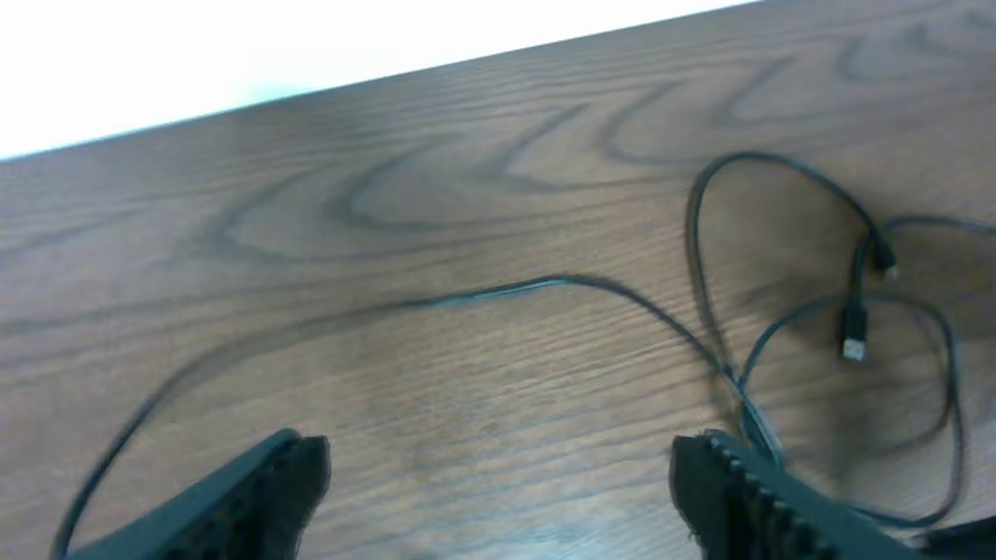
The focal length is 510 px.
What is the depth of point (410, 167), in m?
0.368
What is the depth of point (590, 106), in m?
0.401
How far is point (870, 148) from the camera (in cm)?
41.8
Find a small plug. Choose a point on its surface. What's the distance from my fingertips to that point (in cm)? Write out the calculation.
Where the fingertips would meet: at (496, 459), depth ~ 9.5 cm
Small plug: at (856, 316), depth ~ 36.4 cm
Forward = object depth - fingertip depth = 36.4 - 9.5 = 26.9 cm
Right of the fingertips ~ 25.9 cm
Down from the fingertips ~ -0.8 cm
Distance = sqrt(forward**2 + right**2 + down**2) = sqrt(26.9**2 + 25.9**2 + (-0.8)**2) = 37.4 cm
